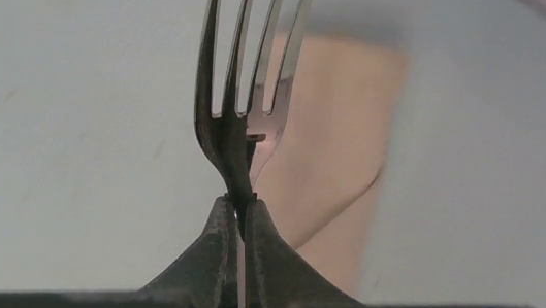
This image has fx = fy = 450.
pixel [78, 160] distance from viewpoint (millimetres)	293
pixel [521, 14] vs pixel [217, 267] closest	pixel [217, 267]
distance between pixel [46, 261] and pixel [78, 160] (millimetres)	71
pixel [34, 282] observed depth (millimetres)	287
